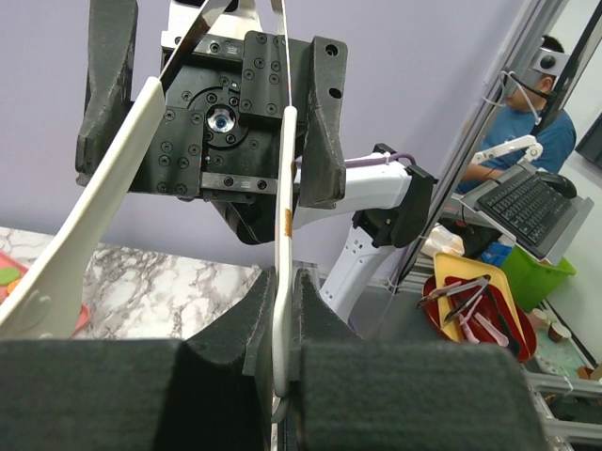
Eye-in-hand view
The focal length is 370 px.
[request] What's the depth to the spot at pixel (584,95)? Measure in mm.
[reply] 2401 mm
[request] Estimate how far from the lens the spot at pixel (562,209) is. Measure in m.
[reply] 0.791 m
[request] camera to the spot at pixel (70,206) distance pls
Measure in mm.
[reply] 837 mm
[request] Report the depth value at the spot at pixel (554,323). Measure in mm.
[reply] 2288 mm
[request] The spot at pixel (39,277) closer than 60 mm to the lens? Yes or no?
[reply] no
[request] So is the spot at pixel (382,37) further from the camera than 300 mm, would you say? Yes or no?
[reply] yes
